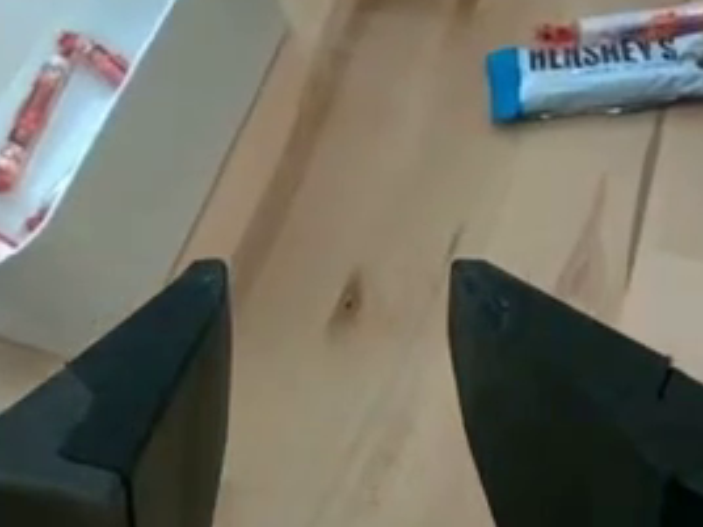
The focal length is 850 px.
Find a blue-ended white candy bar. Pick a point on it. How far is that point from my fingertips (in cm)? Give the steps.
Where the fingertips would meet: pixel (343, 295), depth ≈ 11.0 cm
Blue-ended white candy bar: pixel (620, 74), depth ≈ 29.6 cm
Forward = object depth − fingertip depth = 29.6 − 11.0 = 18.6 cm
Right of the fingertips ≈ 11.4 cm
Down from the fingertips ≈ -4.4 cm
Straight-line distance = √(forward² + right² + down²) = √(18.6² + 11.4² + (-4.4)²) = 22.3 cm
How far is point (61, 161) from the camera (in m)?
0.351
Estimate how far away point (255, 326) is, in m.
0.292
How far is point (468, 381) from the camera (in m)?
0.097
